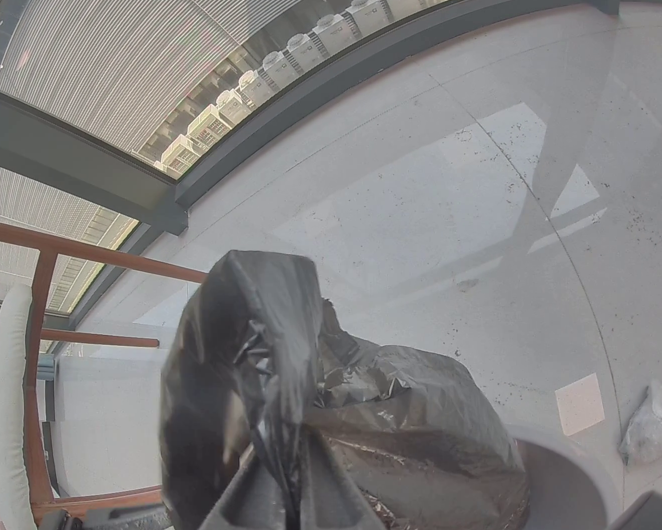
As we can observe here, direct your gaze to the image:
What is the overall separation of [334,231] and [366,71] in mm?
409

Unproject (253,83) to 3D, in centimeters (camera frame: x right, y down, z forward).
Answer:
(-18.3, -47.4, 58.7)

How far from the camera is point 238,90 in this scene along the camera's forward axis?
0.59 m

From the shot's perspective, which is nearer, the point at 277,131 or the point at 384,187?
the point at 384,187

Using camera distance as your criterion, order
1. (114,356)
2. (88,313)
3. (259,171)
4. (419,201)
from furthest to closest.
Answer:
(88,313) > (114,356) > (259,171) > (419,201)

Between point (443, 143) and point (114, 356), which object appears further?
point (114, 356)

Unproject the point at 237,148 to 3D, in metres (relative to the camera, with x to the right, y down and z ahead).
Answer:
(-0.238, -0.313, 0.639)

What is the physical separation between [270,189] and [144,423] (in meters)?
0.82

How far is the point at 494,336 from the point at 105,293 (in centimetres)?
148.8

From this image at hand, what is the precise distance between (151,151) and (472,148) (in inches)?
32.39

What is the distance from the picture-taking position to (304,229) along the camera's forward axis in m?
0.53

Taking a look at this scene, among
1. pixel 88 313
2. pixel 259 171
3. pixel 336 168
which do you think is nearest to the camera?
pixel 336 168

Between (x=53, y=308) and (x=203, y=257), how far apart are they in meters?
1.48

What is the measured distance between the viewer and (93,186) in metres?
0.51

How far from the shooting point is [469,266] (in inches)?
14.86

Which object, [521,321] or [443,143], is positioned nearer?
[521,321]

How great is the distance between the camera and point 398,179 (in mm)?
471

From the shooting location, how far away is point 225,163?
66.5 centimetres

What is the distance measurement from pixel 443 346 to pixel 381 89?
1.811 ft

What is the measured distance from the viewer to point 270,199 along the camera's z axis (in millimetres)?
603

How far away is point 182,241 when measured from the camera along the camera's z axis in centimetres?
73.9

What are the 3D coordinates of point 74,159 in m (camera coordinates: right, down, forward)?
(-0.640, -0.297, 0.457)

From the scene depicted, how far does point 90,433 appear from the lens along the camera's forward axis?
803 mm
